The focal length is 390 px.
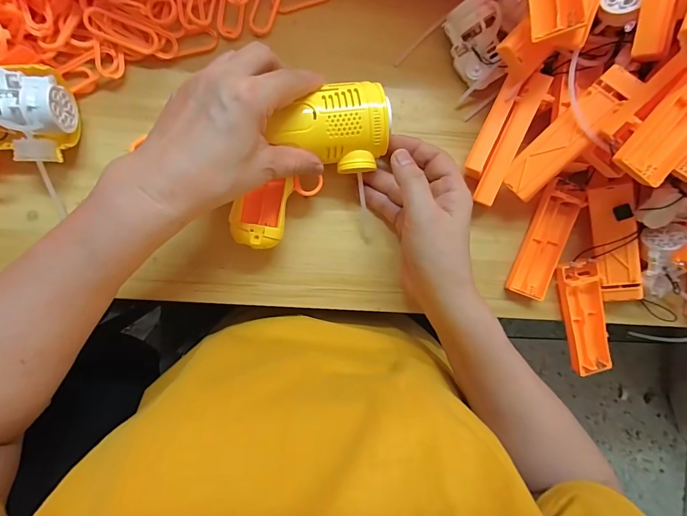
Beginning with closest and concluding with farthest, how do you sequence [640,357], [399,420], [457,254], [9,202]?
[399,420], [457,254], [9,202], [640,357]

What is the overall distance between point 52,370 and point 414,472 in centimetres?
22.9

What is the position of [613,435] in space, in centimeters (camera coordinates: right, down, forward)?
(80.9, 53.0, 115.5)

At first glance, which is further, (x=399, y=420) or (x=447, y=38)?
(x=447, y=38)

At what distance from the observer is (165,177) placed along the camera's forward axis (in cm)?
22.1

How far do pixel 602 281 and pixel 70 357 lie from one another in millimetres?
430

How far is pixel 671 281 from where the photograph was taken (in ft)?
1.15

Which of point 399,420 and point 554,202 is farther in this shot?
point 554,202

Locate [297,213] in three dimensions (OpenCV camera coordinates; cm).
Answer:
(-4.1, -4.0, 34.3)

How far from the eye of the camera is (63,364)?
250 millimetres

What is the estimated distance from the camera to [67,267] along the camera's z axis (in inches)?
8.74

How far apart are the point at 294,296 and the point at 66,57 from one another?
0.878 feet

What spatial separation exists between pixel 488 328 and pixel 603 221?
0.15 m

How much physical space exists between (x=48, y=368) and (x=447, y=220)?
27.7 cm

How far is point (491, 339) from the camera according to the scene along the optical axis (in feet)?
0.96

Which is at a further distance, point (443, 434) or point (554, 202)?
point (554, 202)

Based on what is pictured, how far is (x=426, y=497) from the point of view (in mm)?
197

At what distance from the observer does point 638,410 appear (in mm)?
1149

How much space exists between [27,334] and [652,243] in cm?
47.1

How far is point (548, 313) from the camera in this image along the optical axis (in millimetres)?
372

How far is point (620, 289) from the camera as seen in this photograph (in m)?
0.35

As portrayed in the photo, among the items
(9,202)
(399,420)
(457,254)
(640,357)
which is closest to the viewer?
(399,420)

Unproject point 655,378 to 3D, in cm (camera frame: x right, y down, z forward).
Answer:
(92.0, 35.6, 113.8)
